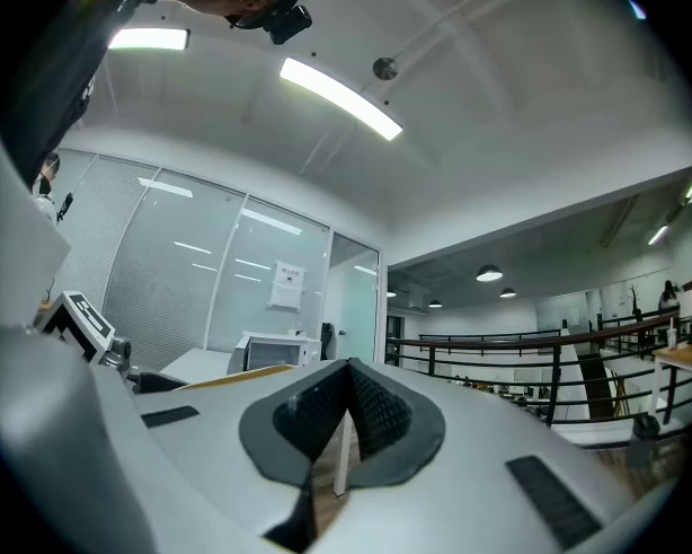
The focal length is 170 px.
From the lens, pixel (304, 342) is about 3.1 ft away.
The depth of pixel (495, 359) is 14.8 ft.
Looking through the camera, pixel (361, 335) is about 8.3 ft away.
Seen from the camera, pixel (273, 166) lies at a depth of 6.2 ft.
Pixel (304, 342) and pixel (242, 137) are 8.5 ft apart.
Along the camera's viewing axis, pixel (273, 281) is 5.5 ft out.
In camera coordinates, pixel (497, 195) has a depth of 4.7 ft.
